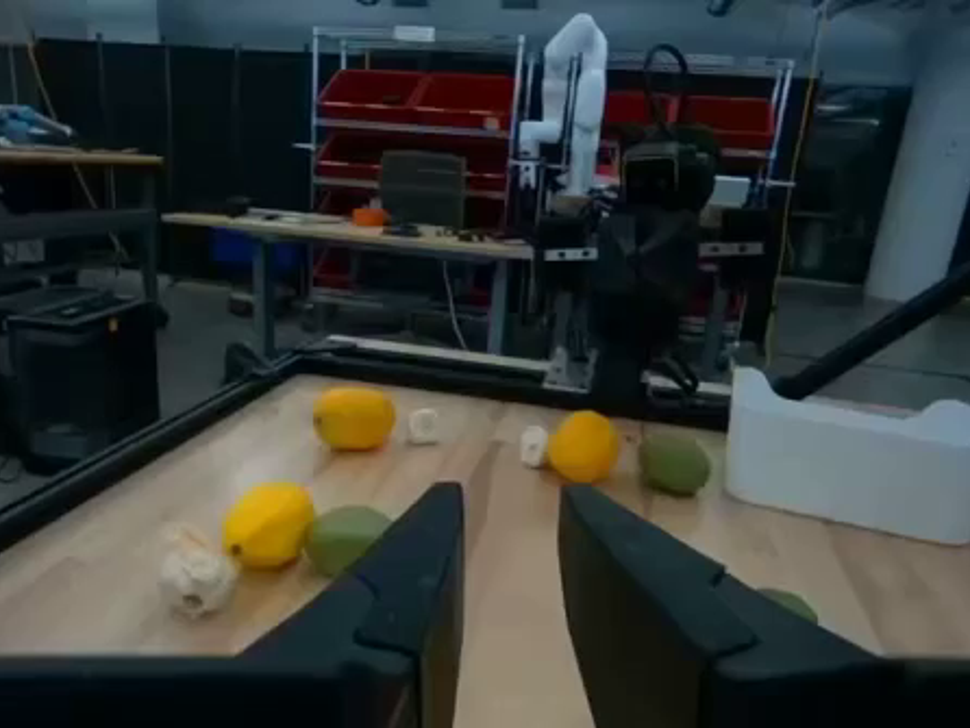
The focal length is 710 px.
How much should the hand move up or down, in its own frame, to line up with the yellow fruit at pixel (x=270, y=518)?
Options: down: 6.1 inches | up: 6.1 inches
down: 6.1 inches
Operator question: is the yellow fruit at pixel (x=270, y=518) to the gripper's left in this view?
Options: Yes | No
Yes
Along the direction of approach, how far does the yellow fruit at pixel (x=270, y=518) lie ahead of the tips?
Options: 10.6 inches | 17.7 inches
10.6 inches
